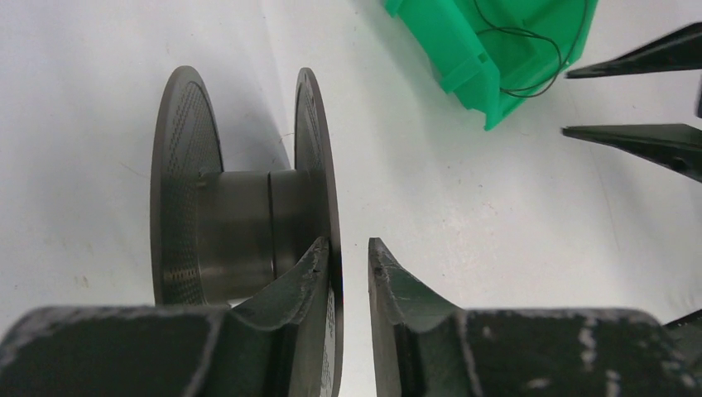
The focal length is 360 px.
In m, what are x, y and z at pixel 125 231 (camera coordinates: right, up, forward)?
(-0.197, -0.028, 0.305)

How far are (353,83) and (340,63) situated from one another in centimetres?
2.3

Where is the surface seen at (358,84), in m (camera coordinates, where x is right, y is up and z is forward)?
(0.005, 0.107, 0.335)

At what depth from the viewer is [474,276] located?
1.152ft

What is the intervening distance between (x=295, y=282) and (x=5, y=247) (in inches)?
13.26

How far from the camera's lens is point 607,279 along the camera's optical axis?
0.373 meters

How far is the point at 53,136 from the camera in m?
0.297

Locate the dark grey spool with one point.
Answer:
[241,231]

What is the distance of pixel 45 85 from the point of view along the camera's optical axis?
0.296m

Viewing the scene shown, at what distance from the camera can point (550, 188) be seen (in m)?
0.364

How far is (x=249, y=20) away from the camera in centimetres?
32.1

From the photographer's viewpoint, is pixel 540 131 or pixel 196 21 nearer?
pixel 196 21

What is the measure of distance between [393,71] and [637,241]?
317 millimetres

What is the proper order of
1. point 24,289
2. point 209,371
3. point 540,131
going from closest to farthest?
1. point 209,371
2. point 24,289
3. point 540,131

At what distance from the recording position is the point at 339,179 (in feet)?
1.089

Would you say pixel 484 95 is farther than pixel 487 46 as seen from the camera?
No

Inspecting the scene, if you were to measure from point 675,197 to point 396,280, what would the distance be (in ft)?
1.473

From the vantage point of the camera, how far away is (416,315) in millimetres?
71
